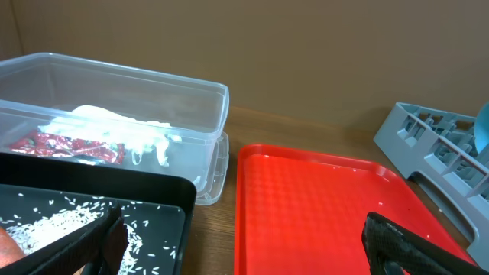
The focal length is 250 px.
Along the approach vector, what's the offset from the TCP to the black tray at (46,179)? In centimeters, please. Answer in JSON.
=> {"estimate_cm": 16.6}
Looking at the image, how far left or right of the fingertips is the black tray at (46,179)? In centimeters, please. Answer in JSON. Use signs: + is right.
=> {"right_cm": -23.2}
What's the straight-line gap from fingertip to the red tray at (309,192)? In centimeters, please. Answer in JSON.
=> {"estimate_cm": 31.0}
